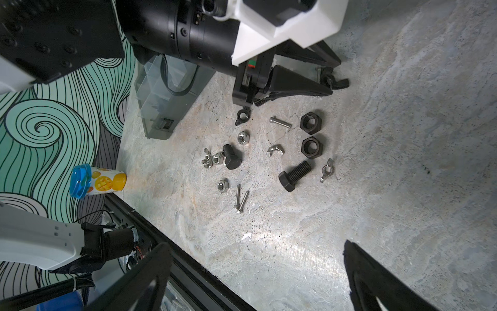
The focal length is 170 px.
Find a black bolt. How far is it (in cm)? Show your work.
Position in the image: (290, 177)
Edges: (282, 185), (308, 164)
Size in the image = sqrt((308 - 282)^2 + (185 - 164)^2) = 33 px
True size ≈ 4.1 cm
Distance from the camera = focal length * true size / size in the image = 170 * 4.1 / 33 = 21.1 cm
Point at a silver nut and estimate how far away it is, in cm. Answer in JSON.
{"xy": [244, 137], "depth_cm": 29.3}
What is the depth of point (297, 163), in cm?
23.8
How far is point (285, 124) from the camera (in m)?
0.251
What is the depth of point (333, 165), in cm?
21.0
